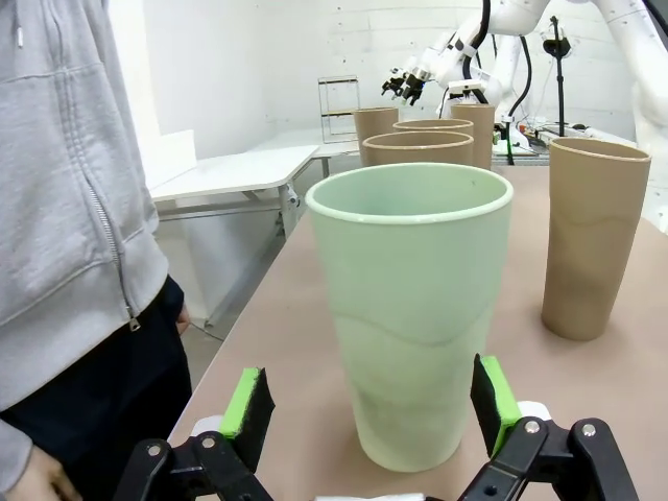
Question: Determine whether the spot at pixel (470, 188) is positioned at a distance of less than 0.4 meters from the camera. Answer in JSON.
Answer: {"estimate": true}

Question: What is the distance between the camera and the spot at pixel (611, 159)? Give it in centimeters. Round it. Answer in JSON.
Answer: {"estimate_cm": 20}

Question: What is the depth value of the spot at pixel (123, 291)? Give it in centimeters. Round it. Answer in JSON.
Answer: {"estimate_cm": 34}

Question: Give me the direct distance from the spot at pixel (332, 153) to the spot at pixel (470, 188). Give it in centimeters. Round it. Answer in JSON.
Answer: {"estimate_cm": 175}

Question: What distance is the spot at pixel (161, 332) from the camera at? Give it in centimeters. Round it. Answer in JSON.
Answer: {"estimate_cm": 42}

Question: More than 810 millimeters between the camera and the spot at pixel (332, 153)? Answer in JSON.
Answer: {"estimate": true}

